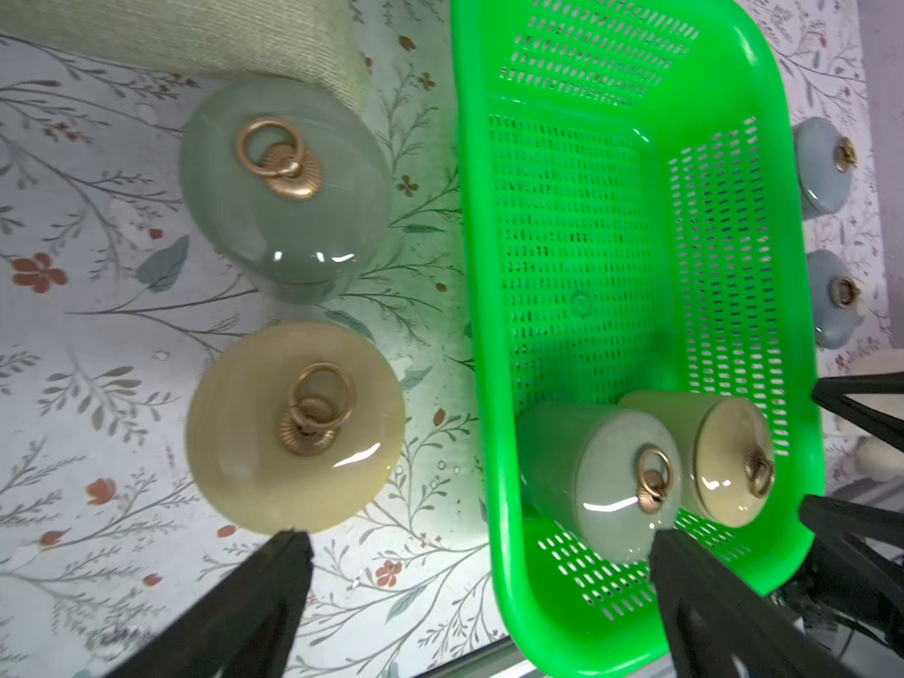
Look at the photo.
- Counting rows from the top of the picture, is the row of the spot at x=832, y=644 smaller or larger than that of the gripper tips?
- larger
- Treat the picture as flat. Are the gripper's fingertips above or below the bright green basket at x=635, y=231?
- below
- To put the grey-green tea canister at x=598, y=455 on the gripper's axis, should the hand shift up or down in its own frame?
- down
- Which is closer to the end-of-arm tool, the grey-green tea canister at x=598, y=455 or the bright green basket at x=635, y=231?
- the grey-green tea canister
